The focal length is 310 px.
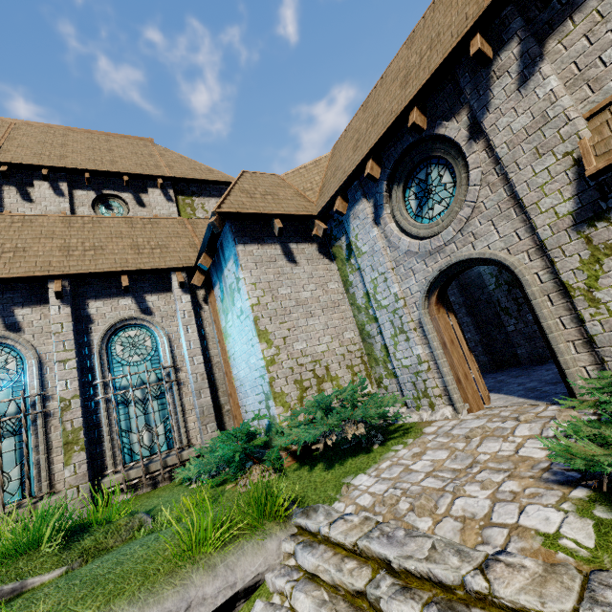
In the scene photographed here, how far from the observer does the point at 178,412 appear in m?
8.62

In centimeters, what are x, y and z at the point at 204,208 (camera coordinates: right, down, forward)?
(-492, -469, 1478)

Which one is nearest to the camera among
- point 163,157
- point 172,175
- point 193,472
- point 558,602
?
point 558,602

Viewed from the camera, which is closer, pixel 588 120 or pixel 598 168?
pixel 598 168

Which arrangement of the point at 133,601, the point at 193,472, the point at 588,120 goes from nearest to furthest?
the point at 133,601
the point at 588,120
the point at 193,472

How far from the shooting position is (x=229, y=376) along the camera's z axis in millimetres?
9422

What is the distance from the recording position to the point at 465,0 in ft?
18.0

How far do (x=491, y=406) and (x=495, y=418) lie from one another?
0.88 metres

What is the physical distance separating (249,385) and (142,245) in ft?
19.8

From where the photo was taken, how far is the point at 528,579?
2.32 m

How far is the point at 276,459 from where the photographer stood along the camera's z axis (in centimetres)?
661

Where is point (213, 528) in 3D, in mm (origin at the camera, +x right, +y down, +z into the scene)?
(-1278, 3079, 4238)

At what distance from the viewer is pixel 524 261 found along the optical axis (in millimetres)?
4914

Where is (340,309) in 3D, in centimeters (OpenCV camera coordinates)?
(100, 10, 880)

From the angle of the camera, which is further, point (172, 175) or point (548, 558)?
point (172, 175)

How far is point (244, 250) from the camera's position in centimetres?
801

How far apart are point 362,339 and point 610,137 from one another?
20.1 feet

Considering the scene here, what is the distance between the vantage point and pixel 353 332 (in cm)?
872

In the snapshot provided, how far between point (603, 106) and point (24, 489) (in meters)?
12.6

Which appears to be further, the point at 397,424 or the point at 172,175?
the point at 172,175

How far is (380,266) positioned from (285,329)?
9.25ft

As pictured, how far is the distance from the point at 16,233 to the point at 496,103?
12395 mm

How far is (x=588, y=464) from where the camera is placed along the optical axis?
2727 millimetres
